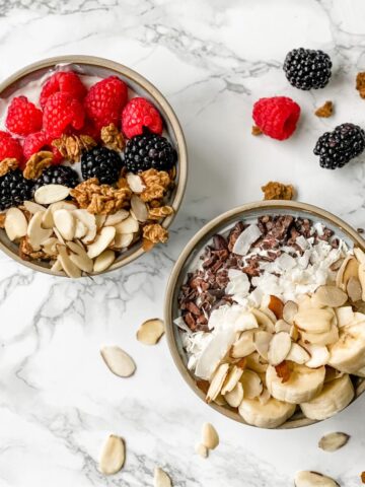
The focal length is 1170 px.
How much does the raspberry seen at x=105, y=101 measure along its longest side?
around 28 millimetres
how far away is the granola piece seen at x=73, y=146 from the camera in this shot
around 613 millimetres
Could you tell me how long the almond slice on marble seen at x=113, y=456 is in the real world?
around 22 millimetres
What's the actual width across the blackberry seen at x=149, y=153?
around 18 millimetres
